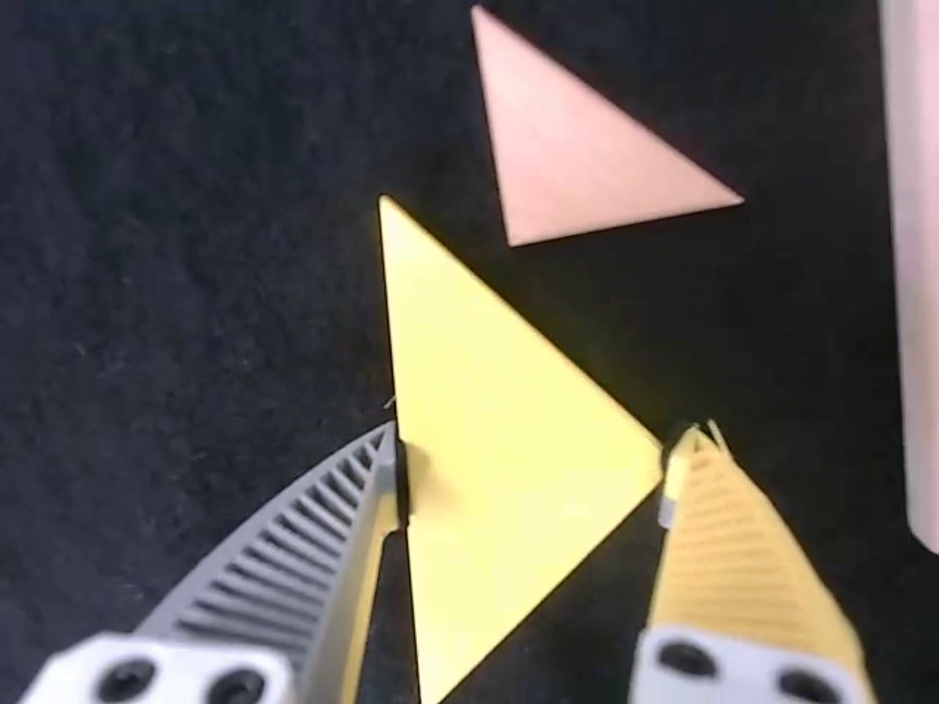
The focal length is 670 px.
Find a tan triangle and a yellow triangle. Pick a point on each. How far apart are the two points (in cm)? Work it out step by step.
Tan triangle: pixel (578, 167), depth ≈ 10.3 cm
Yellow triangle: pixel (530, 462), depth ≈ 11.0 cm
Gap across the image ≈ 4.7 cm
Depth gap = 11.0 − 10.3 = 0.7 cm
Total distance = √(gap across the image² + depth gap²) = √(4.7² + 0.7²) = 4.8 cm
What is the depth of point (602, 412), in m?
0.106
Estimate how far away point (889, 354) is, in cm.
10.8
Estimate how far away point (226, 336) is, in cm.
11.5
